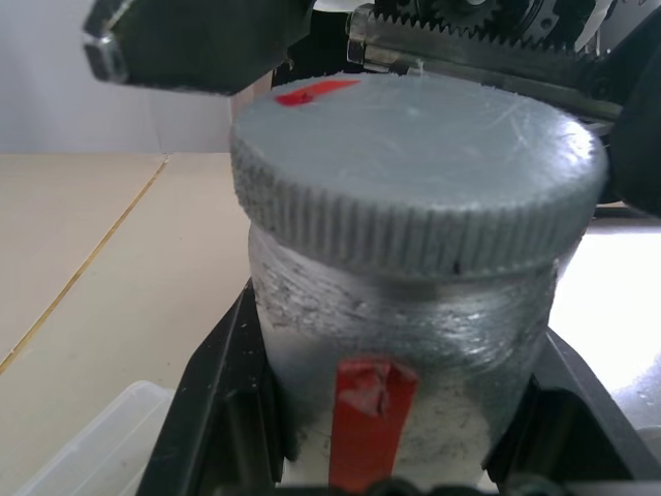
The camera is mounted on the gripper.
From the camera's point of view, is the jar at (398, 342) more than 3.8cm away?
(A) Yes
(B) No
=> A
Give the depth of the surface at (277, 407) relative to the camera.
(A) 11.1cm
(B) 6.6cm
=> B
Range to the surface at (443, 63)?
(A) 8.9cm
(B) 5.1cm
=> A
